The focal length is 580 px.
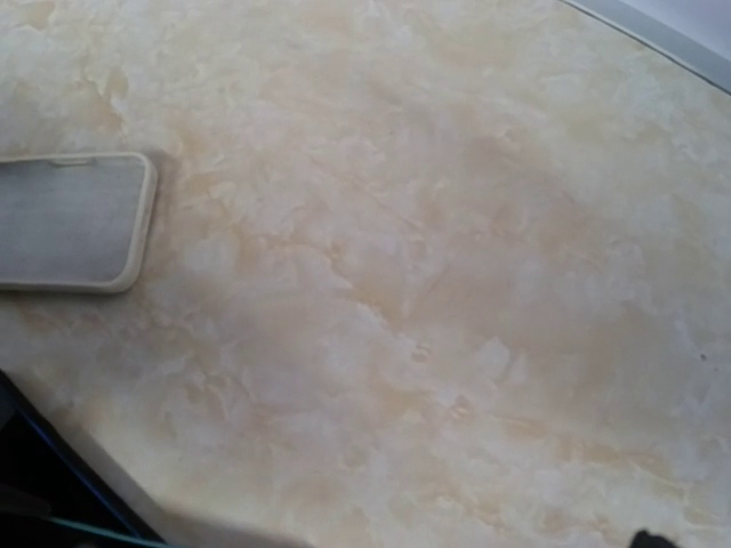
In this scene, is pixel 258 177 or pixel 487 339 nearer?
pixel 487 339

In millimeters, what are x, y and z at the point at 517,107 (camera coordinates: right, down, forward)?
(82, -86, 290)

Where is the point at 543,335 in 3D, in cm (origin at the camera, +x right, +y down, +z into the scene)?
(8.0, 2.6, 24.7)

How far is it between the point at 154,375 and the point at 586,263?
0.671 feet

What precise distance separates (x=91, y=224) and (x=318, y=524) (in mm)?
188

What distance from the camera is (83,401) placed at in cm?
25.6

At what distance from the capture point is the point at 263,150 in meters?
0.295

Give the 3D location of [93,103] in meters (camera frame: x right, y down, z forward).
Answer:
(-0.158, -0.101, 0.320)

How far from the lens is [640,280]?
9.89 inches

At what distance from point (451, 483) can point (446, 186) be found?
0.137m

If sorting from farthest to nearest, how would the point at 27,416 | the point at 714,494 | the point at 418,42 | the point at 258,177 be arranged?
the point at 418,42 → the point at 258,177 → the point at 27,416 → the point at 714,494

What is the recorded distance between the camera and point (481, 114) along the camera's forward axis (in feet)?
0.951

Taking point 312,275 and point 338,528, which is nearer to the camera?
point 338,528

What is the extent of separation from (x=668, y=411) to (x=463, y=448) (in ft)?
0.299

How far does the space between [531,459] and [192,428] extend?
146 mm

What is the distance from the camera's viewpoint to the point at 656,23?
12.43 inches

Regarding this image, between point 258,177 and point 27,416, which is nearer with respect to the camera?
point 27,416

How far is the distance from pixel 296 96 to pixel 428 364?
0.160 meters

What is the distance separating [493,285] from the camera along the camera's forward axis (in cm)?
25.7

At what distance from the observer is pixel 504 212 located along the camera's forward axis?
269mm

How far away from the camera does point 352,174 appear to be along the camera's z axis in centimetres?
28.4

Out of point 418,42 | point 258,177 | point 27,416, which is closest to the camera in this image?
point 27,416

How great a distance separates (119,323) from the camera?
0.268 m
